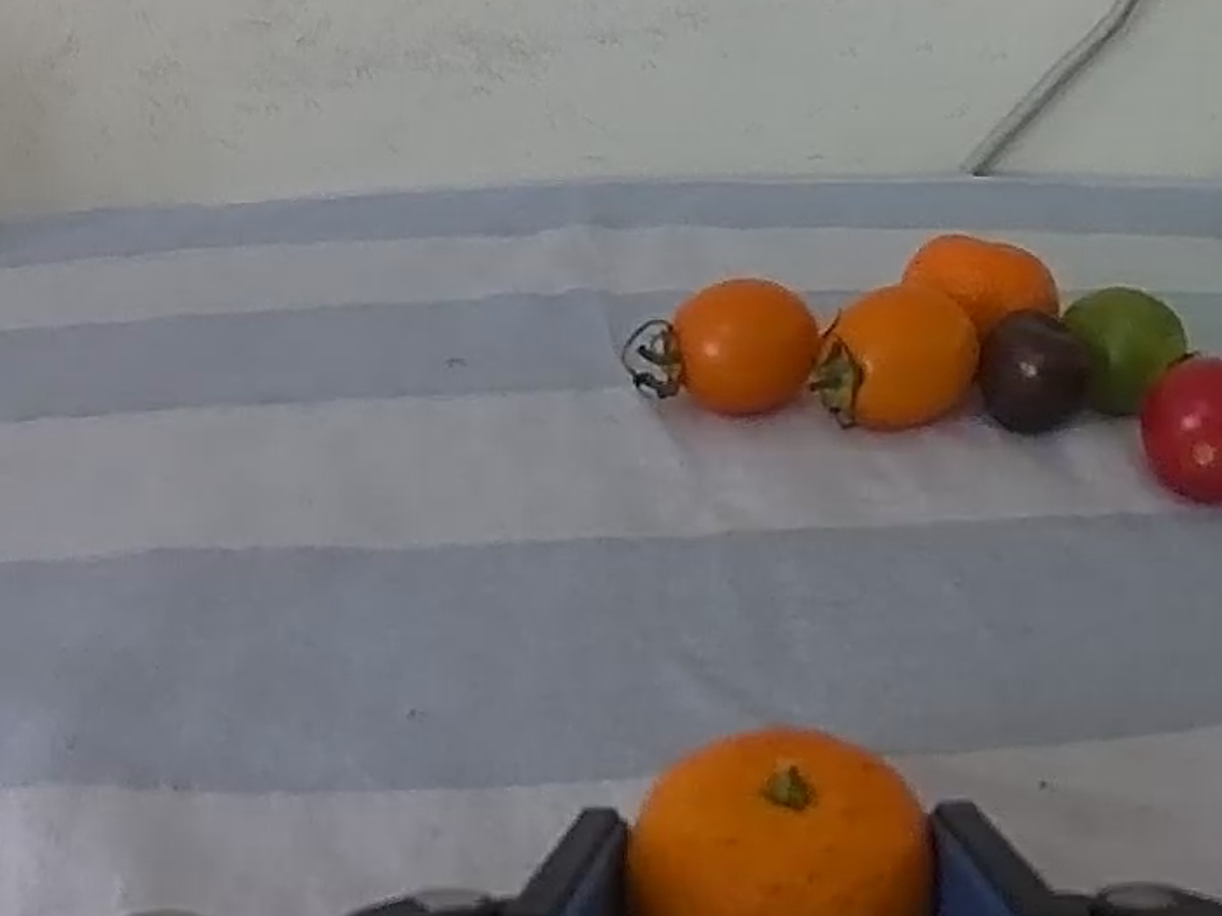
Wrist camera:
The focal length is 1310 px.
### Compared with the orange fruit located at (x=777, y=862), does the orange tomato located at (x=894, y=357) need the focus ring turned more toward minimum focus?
no

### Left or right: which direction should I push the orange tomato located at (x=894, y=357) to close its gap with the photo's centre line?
left

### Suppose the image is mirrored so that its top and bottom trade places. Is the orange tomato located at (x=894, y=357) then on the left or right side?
right

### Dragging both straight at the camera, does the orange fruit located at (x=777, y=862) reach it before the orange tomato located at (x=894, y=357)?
yes

